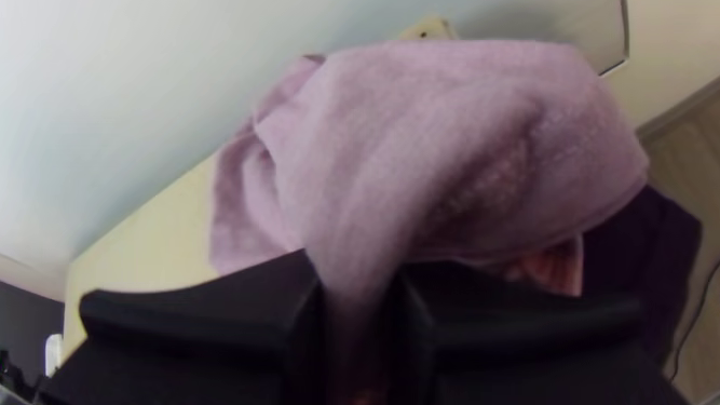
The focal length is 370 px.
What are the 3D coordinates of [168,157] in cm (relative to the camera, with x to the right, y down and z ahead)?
(-33.1, -6.9, 57.9)

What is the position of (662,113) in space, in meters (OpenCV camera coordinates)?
(0.844, -0.210, 0.757)

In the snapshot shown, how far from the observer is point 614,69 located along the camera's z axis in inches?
22.15

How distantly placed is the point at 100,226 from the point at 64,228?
0.461 ft

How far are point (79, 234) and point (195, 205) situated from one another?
2.028ft

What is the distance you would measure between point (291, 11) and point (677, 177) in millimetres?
1115

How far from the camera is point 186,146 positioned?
0.561 m

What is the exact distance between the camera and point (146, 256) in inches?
20.99

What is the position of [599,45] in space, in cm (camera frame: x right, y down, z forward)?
(41.7, -25.5, 50.0)

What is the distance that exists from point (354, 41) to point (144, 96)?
312 millimetres

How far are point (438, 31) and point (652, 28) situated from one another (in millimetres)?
509

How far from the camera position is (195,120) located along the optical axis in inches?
20.33

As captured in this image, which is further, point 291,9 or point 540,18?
point 540,18

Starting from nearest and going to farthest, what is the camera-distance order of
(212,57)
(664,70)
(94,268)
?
1. (212,57)
2. (664,70)
3. (94,268)

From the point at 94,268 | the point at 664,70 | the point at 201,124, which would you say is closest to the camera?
the point at 201,124

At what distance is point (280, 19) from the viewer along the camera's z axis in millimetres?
393

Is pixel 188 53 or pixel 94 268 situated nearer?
pixel 188 53

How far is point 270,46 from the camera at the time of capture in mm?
426

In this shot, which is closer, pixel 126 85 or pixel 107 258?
pixel 126 85

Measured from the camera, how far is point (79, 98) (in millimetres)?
425

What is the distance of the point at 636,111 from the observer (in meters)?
0.720

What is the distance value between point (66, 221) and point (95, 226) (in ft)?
0.293

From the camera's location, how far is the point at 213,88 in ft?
1.536
